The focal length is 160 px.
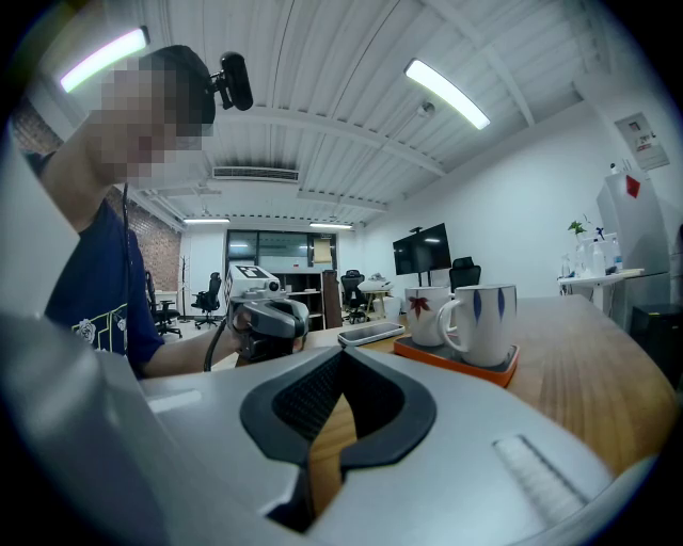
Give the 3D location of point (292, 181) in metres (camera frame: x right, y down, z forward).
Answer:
(-0.863, -1.444, 2.467)

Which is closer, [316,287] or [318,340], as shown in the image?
[318,340]

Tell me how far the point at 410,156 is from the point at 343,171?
4.096 ft

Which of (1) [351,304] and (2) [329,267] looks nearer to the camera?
(1) [351,304]

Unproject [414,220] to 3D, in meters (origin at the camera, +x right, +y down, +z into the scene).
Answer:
(1.518, -1.012, 3.232)

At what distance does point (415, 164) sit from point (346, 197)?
1.711 meters

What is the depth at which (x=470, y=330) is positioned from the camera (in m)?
0.150

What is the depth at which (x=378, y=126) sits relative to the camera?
177.7 centimetres

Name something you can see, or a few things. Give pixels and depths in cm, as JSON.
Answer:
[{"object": "black phone", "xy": [370, 333], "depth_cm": 34.4}]

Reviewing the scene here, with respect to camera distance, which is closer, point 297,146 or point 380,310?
point 297,146

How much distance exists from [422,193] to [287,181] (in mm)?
2658

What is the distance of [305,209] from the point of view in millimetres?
4164

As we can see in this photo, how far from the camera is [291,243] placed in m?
4.791

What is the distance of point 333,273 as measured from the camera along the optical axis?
2129 mm

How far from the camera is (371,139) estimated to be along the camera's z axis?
1.862 metres

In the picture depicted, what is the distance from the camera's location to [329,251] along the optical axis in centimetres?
491.2

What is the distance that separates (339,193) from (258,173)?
6.185 feet

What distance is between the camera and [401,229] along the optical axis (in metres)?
3.581
